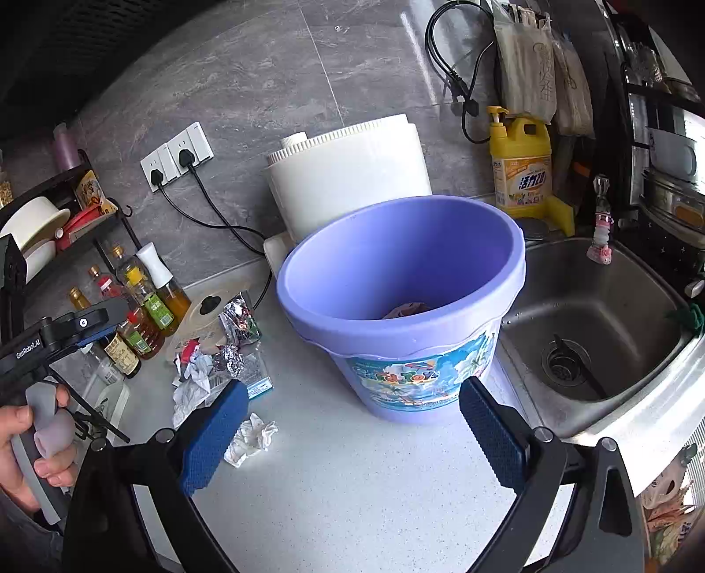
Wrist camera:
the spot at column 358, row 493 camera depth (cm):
20.8
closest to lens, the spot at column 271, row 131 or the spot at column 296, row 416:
spot at column 296, row 416
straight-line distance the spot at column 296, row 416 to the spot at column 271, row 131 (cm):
48.3
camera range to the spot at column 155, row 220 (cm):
49.5
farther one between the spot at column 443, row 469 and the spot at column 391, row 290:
spot at column 391, row 290
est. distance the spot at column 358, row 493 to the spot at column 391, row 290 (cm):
22.7
